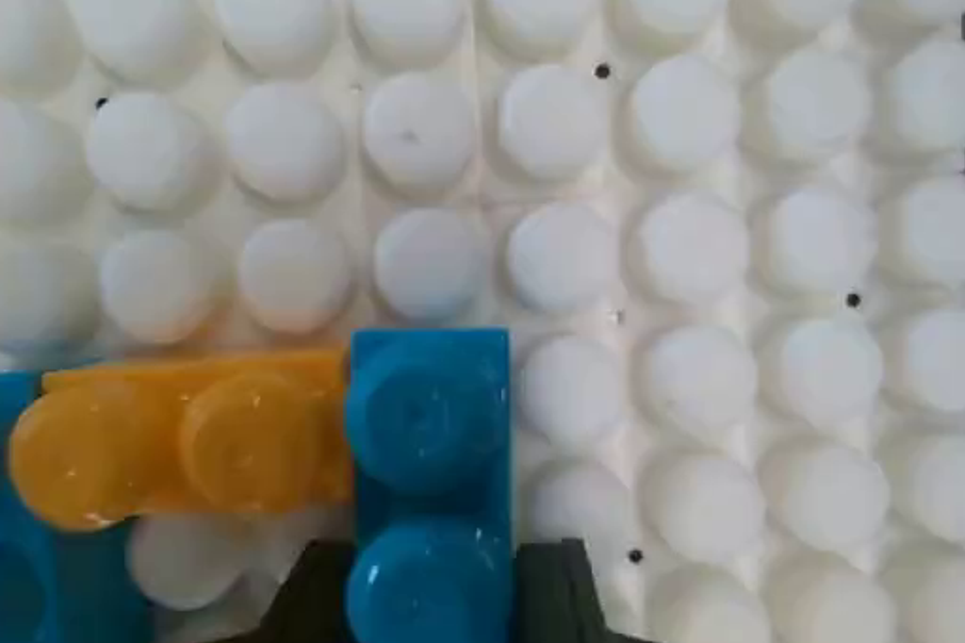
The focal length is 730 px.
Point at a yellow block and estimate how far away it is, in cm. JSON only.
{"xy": [236, 434], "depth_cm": 12.9}
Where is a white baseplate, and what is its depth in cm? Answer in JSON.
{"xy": [671, 149], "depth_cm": 17.2}
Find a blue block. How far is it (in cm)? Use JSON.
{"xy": [430, 395], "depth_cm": 12.3}
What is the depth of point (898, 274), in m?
0.181
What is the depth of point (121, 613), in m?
0.167
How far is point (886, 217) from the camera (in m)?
0.179
